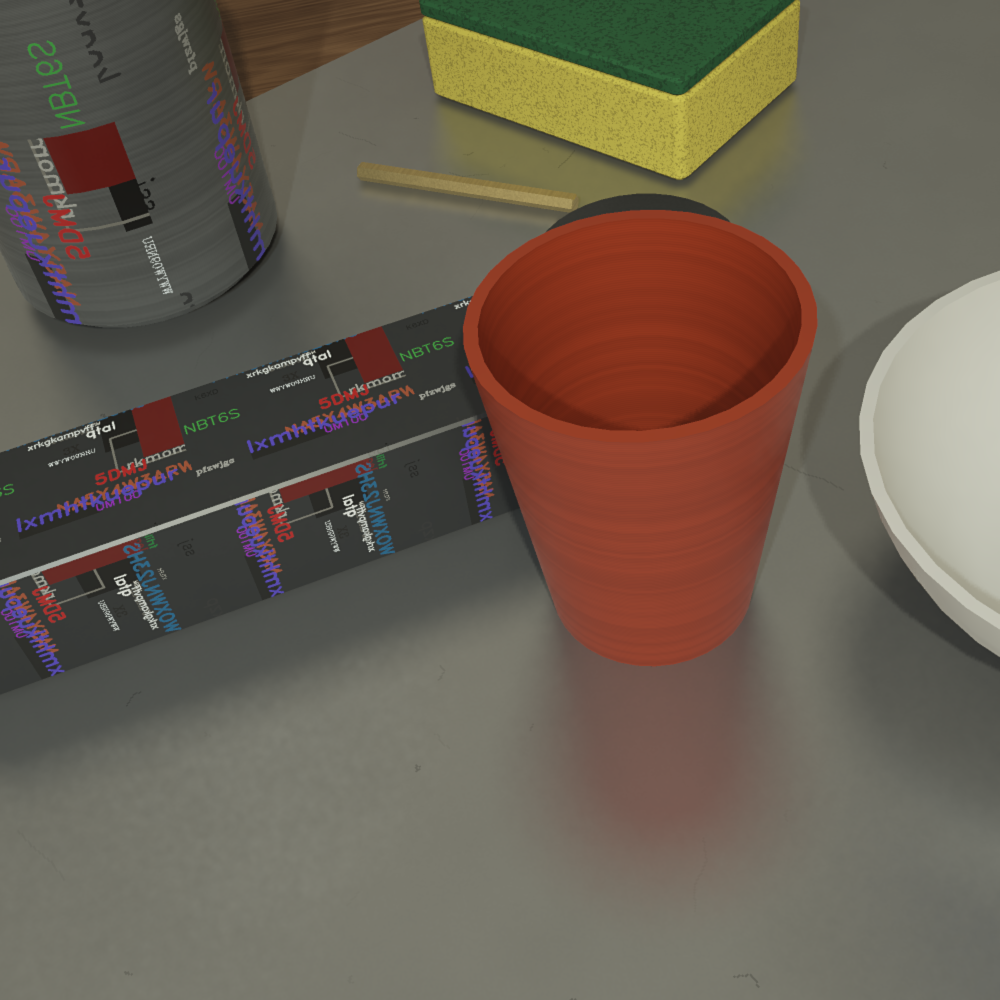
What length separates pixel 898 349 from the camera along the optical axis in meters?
0.310

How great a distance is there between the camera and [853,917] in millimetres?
267

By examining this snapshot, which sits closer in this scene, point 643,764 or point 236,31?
point 643,764

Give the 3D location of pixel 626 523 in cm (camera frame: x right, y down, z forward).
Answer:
(2.5, 0.5, 26.4)

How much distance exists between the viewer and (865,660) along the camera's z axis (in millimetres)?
307

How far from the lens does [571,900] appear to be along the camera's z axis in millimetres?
276

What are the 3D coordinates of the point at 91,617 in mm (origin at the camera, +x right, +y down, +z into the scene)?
(-99, 29, 322)

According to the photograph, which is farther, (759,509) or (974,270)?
(974,270)

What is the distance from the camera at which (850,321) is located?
15.13 inches

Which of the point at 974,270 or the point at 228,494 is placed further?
the point at 974,270

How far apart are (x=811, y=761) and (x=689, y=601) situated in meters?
0.044

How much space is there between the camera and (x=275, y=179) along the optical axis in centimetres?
46.8

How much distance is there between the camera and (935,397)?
32.4cm

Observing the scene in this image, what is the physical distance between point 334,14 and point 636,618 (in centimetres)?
35.2

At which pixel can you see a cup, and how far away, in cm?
(642, 361), 31.1 cm

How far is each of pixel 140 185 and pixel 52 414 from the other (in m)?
0.074

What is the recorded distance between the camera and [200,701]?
32.1 cm

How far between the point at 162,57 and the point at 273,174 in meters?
0.107
